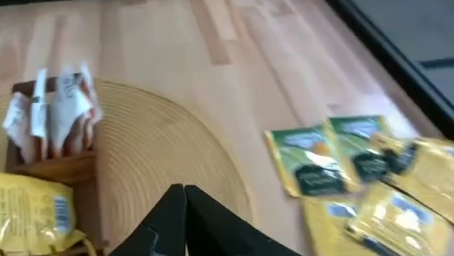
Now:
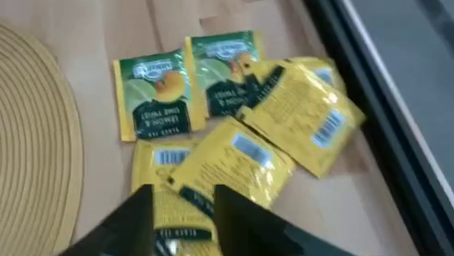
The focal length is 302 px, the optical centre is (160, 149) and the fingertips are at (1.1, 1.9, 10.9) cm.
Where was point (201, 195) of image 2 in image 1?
[380, 243]
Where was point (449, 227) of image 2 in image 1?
out of view
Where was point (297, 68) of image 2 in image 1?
[431, 146]
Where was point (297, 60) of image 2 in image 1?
[428, 140]
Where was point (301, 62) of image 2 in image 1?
[432, 142]
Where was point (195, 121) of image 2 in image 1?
[348, 183]
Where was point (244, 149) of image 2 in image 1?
[403, 208]
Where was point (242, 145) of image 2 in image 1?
[400, 204]
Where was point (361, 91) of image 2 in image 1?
out of view
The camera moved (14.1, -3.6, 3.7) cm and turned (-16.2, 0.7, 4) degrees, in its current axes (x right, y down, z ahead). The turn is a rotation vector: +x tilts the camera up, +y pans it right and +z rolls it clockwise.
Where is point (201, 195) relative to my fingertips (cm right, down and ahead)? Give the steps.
Same point in image 1: (380, 243)
Lens distortion: small
Corrected for the turn = (380, 243) rotated by (16.2, -0.7, -4) degrees = (369, 140)
Parallax in x = 369 − 201 = 168 px
Pixels from centre = 369 − 160 = 209 px
Depth = (focal length × move right − pixels from centre × move ahead) ÷ parallax = (302 × 14.1 − 209 × 3.7) ÷ 168 = (4258.2 − 773.3) ÷ 168 = 3484.9 ÷ 168 = 20.7 cm
Right of the camera = (x − centre x) × depth ÷ focal length = (201 − 160) × 20.7 ÷ 302 = 2.8 cm
Down from the camera = (y − centre y) × depth ÷ focal length = (195 − 149) × 20.7 ÷ 302 = 3.2 cm
From the fingertips = (right, down, depth) − fingertips = (2.8, 3.2, 20.7) − (1.1, 1.9, 10.9) = (1.7, 1.3, 9.8) cm
Between the fingers? no
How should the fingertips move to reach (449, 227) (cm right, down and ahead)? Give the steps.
Same point in image 1: out of view, so can't triangulate
Depth by eye ≈ 18.4 cm
Right of the camera ≈ 17.9 cm
Down from the camera ≈ 4.9 cm
From the fingertips = (right, down, depth) − fingertips = (17.9, 4.9, 18.4) − (1.1, 1.9, 10.9) = (16.8, 3.0, 7.5) cm
Between the fingers? no
